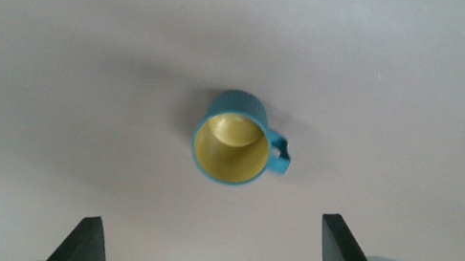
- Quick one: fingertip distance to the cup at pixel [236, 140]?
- 11.8 in
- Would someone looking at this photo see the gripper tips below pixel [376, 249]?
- no
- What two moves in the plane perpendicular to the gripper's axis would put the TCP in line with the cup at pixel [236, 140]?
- 0.5 in to the right, 1.6 in down
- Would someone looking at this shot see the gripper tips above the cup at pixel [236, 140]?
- no
